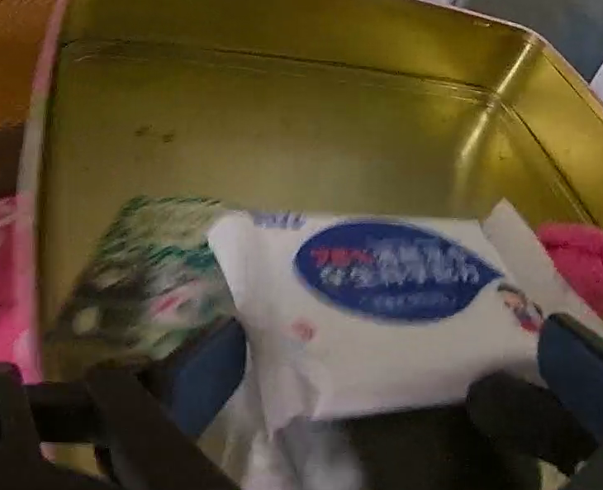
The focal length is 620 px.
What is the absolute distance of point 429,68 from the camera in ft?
1.28

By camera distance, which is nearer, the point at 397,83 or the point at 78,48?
the point at 78,48

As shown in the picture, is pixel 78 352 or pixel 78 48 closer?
pixel 78 352

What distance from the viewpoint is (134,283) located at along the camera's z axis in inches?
8.38

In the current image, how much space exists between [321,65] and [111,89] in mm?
135

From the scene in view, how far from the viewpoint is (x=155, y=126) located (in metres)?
0.31

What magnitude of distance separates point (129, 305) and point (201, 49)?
188 mm

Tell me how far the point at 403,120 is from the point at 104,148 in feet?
0.62

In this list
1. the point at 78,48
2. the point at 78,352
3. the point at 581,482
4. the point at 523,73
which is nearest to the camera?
the point at 581,482

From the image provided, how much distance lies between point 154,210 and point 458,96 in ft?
0.83

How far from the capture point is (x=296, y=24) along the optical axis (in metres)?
0.35

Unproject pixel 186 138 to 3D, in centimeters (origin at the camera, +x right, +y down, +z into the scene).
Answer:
(-6.0, -5.4, 31.0)

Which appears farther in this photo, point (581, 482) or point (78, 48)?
point (78, 48)

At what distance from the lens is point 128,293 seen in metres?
0.21

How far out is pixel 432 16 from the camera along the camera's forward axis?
0.36 metres

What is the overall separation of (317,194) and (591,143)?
6.71 inches

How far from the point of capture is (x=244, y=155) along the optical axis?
0.32 m

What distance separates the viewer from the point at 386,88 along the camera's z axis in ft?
1.29

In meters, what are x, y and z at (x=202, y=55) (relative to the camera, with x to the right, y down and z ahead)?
(-0.060, -0.108, 0.343)

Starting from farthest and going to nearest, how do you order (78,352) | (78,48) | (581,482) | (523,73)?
(523,73), (78,48), (78,352), (581,482)

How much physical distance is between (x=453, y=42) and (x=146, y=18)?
7.78 inches

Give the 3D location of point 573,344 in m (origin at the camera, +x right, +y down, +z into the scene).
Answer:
(0.054, 0.021, 0.115)

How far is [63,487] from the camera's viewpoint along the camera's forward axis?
0.07 m
